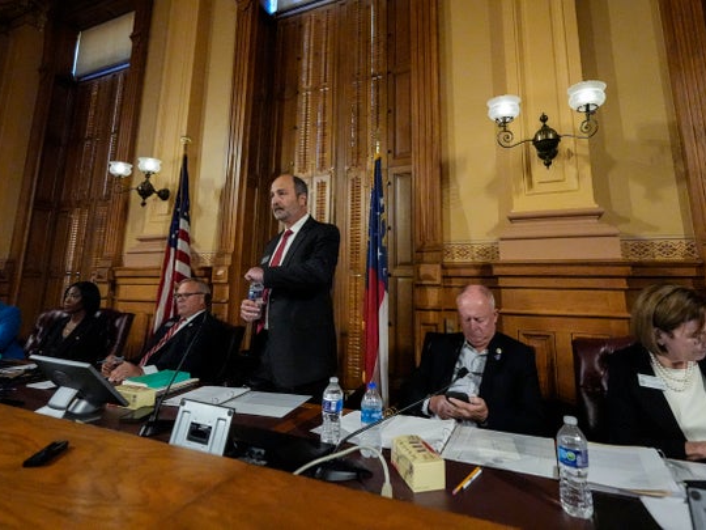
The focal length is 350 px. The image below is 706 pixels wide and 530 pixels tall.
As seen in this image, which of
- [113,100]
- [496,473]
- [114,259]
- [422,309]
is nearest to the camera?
[496,473]

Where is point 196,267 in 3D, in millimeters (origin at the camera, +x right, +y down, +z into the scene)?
(-1532, 25, 3747)

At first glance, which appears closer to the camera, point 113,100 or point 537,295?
point 537,295

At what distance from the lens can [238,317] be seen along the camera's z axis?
139 inches

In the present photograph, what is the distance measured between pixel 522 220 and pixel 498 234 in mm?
223

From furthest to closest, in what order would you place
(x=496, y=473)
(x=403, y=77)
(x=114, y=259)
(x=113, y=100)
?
(x=113, y=100) → (x=114, y=259) → (x=403, y=77) → (x=496, y=473)

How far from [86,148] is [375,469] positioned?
6336 mm

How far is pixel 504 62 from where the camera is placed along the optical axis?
2.73m

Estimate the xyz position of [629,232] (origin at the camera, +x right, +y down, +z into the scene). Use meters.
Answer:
(1.90, -0.22, 2.24)

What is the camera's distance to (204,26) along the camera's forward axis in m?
4.31

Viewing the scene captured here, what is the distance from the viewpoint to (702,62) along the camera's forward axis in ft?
6.86

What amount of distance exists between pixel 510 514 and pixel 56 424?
1.04 m

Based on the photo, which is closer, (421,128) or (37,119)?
(421,128)

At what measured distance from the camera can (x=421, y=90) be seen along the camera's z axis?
295 centimetres

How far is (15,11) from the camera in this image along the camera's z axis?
5825 millimetres

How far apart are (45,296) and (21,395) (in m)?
4.62

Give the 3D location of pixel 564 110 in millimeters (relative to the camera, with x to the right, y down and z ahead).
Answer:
(1478, -1075, 2320)

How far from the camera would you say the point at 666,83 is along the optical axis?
7.37 feet

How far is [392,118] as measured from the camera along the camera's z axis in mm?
3339

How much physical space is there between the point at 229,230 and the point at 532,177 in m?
2.78

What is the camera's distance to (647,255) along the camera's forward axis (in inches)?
84.5

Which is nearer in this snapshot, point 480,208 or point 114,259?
point 480,208

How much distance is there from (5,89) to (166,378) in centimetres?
659
